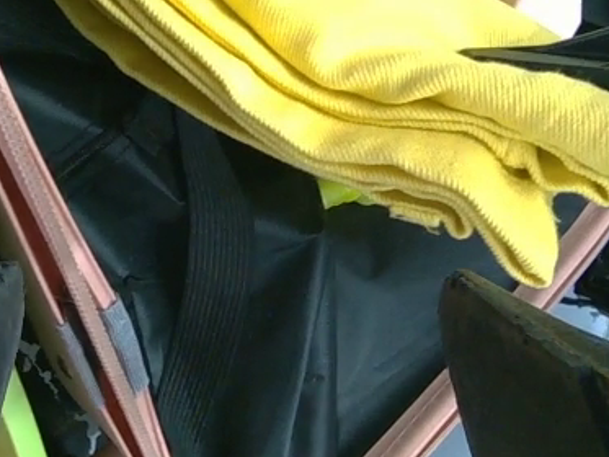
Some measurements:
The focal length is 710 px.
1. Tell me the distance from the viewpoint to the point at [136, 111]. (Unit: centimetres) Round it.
It's roughly 24 cm from the lens.
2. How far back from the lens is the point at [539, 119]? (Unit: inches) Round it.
Around 7 in.
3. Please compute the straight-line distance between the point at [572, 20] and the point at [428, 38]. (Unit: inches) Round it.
It's about 10 in.
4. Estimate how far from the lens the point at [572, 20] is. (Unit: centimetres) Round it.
Close to 40 cm.
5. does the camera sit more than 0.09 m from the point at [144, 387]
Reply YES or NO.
YES
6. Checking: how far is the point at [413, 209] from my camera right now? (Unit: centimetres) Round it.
The camera is 19 cm from the point at [413, 209].
